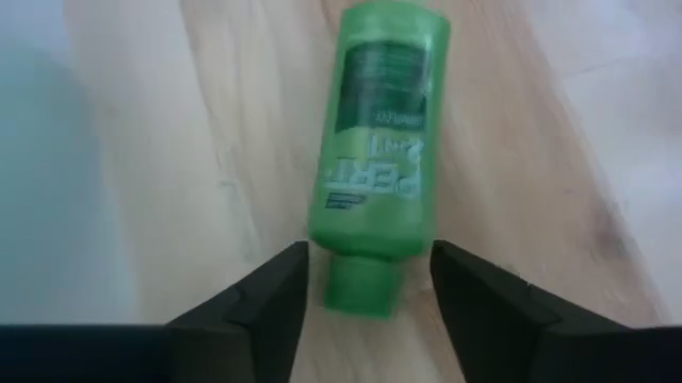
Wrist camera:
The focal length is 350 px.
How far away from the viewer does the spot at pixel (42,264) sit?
Maybe 4.6 in.
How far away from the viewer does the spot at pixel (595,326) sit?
Maybe 2.3 in.
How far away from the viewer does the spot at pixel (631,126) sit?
Maybe 5.1 in.
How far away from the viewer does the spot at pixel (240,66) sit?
Maybe 5.3 in.
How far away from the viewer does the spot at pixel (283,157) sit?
Maybe 4.9 in.
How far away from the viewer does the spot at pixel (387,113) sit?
Maybe 4.0 in.
